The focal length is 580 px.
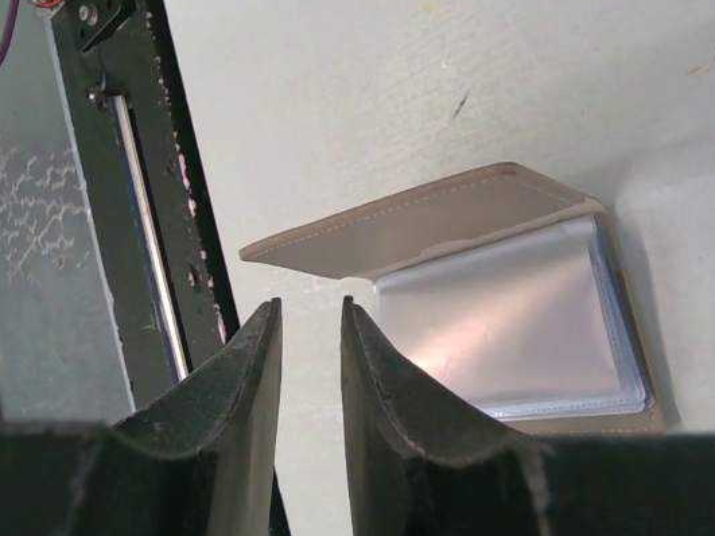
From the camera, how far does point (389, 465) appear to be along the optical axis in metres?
0.06

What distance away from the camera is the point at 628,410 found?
21.3 centimetres

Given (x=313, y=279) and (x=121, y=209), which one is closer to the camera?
(x=313, y=279)

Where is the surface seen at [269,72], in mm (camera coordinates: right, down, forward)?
(-46, -102, 297)

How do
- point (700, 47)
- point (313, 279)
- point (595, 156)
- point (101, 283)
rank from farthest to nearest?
1. point (101, 283)
2. point (313, 279)
3. point (595, 156)
4. point (700, 47)

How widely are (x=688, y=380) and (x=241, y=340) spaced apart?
161 mm

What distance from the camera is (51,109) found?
1.441 ft

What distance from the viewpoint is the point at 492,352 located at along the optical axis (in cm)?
23.7

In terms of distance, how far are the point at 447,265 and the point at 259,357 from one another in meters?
0.15

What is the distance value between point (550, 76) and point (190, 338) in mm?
264

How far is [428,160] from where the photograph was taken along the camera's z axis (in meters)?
0.25

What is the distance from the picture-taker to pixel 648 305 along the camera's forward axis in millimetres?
205

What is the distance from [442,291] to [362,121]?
8.5 centimetres

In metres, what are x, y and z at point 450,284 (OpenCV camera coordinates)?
(0.038, 0.007, 0.247)

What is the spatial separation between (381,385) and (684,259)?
0.15 metres

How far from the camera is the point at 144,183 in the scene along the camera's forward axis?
38.0cm

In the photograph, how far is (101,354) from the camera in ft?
1.45

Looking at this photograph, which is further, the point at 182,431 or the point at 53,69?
the point at 53,69

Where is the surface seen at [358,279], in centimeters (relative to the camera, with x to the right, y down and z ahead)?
(0.0, 0.5, 27.8)

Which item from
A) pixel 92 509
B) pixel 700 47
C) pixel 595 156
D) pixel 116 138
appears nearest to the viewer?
pixel 92 509

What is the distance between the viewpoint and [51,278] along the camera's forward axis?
0.48 m

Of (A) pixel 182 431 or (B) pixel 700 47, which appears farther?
(B) pixel 700 47

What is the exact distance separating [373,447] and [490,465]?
40mm
